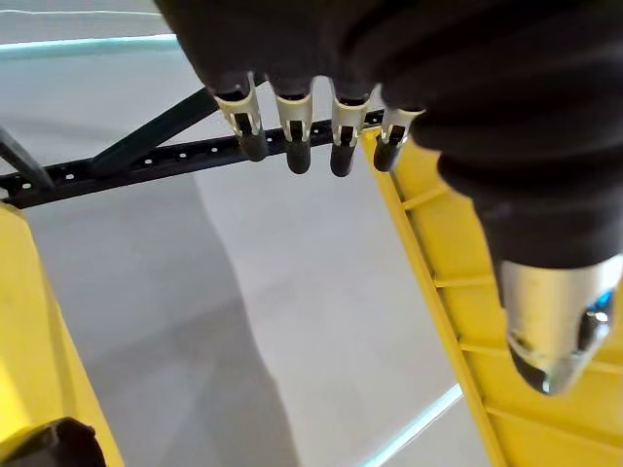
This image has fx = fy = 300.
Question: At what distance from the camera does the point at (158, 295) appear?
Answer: Approximately 67.4 cm

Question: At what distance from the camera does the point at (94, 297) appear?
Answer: Approximately 62.6 cm

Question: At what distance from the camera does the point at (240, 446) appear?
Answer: Approximately 69.5 cm

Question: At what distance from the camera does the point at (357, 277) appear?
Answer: Approximately 90.8 cm

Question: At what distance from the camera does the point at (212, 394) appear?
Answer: Approximately 68.9 cm

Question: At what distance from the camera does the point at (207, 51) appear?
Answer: Approximately 6.2 cm

